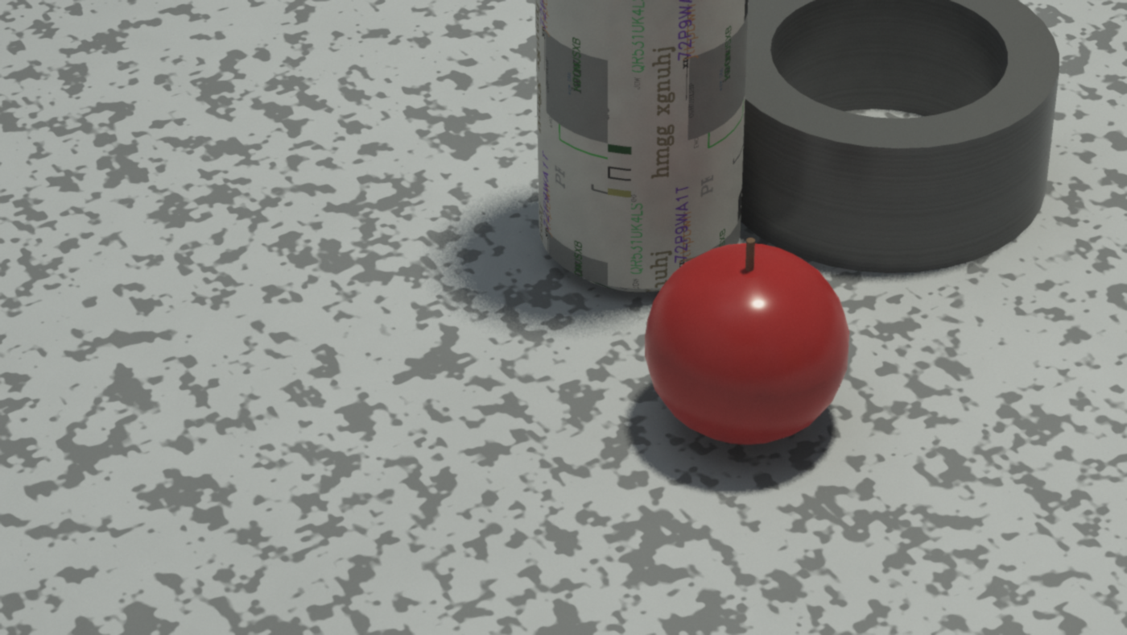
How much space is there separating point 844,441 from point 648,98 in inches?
4.59

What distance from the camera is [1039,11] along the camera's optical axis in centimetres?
106.0

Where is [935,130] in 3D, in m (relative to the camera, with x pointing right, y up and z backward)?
(0.115, 0.058, -0.917)

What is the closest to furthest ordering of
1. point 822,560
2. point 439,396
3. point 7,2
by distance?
1. point 822,560
2. point 439,396
3. point 7,2

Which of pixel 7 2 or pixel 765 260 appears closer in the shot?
pixel 765 260

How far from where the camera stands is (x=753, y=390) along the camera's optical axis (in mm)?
841

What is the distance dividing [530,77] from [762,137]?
0.125 m

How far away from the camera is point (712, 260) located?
85.7 cm

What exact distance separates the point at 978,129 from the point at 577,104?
5.01 inches

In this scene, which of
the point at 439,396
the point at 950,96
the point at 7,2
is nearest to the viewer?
the point at 439,396

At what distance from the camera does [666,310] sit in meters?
0.853

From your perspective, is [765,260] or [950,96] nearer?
[765,260]

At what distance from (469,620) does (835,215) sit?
0.643ft

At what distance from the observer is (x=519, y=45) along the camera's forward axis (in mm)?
1046

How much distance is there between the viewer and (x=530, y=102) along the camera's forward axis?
101.7cm

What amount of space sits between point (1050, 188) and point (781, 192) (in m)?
0.099

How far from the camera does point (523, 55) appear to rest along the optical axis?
3.415 ft

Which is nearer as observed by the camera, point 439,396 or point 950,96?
point 439,396

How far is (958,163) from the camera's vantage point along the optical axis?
0.917m

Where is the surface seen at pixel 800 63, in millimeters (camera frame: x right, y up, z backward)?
(79, 85, -989)

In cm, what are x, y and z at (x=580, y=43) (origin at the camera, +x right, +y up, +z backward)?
(0.5, 8.1, -87.6)

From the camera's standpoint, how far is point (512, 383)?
35.37 inches
